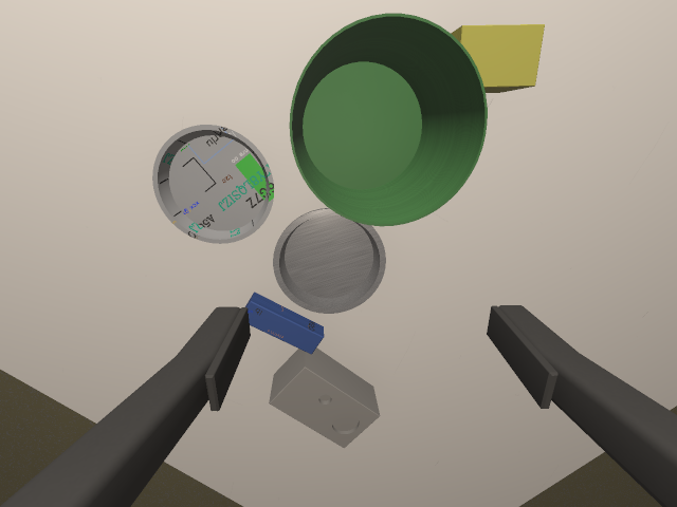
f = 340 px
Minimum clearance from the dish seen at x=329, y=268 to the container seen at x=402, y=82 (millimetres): 14
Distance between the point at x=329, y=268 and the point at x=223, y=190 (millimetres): 102
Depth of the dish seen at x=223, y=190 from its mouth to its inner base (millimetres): 10
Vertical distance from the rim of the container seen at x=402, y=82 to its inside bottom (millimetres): 93
